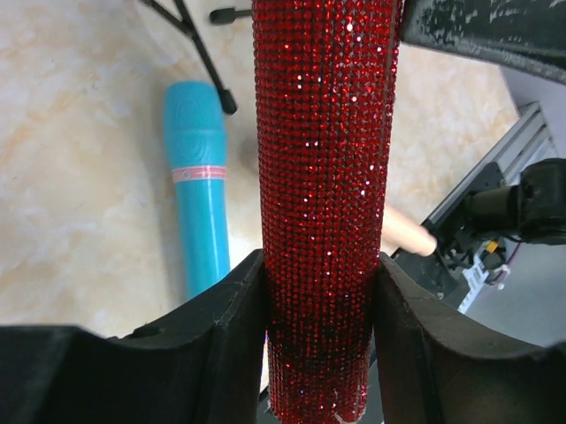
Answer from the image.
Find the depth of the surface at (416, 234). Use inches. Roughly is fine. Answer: 16 inches
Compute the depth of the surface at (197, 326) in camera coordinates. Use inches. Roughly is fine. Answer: 3 inches
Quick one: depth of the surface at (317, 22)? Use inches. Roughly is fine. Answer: 3 inches
